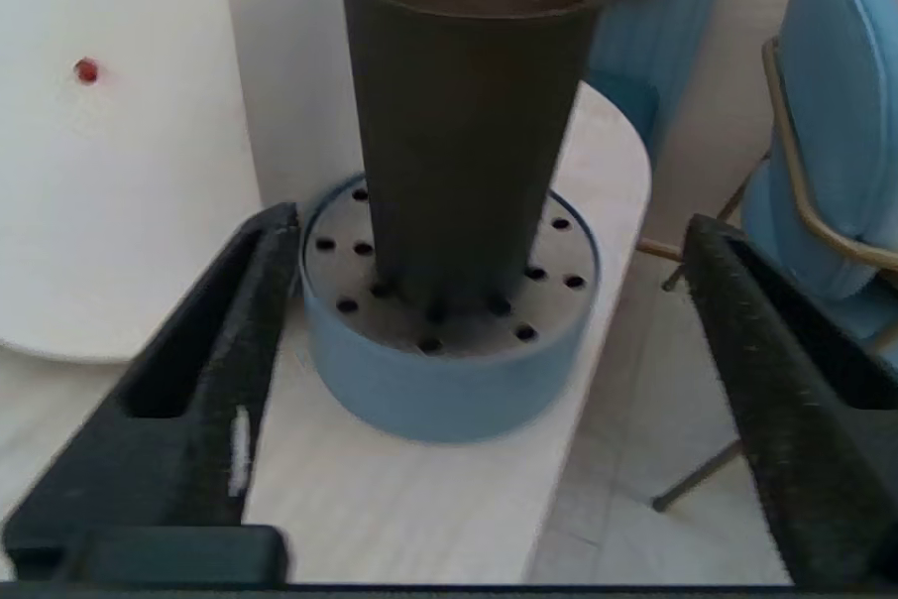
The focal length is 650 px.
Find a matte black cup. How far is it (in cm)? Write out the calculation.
Pixel: (473, 0)
Edges: (360, 128), (572, 102)
Apparent size = √((572 - 360)² + (128 - 102)²) = 214 px
Physical size ≈ 6.7 cm
Depth = focal length × physical size / apparent size = 650 × 6.7 / 214 = 20.4 cm
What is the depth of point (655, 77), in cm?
110.5
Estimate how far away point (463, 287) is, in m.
0.240
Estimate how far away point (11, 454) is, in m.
0.254
